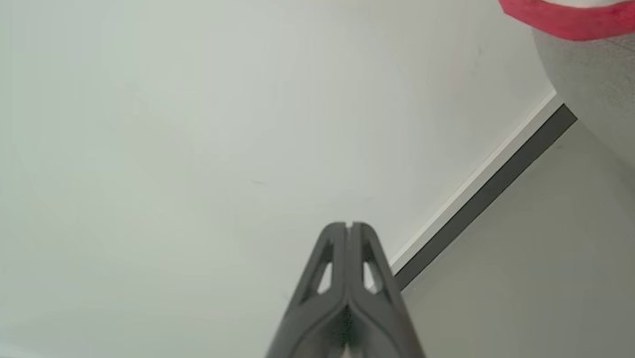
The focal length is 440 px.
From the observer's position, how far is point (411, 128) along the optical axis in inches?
27.41

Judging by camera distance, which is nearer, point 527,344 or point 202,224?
point 527,344

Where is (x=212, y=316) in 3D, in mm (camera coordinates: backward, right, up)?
(-889, -213, -277)

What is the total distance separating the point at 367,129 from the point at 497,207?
0.275 metres

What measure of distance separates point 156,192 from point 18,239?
269mm

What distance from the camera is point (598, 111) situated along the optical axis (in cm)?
32.9

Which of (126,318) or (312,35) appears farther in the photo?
(126,318)

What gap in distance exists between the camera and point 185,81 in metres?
0.653

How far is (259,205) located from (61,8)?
1.274 ft

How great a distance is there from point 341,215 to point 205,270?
0.279 meters

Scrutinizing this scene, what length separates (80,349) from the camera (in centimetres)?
92.9

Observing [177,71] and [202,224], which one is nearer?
[177,71]

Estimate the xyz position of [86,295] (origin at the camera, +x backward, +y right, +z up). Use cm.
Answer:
(-85.5, -44.2, -22.3)

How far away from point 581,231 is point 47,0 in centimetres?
77.7

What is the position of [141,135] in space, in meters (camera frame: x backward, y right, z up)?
(-0.695, -0.269, 0.065)

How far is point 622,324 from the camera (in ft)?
1.543

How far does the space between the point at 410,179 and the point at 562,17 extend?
523mm

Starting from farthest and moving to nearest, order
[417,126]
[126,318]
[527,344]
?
[126,318], [417,126], [527,344]

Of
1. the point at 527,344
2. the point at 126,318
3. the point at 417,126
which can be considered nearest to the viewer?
the point at 527,344

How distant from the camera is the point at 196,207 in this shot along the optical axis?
0.760 metres

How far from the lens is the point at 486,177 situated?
728 millimetres

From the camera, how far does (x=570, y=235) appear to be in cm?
59.3

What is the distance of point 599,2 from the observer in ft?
0.685
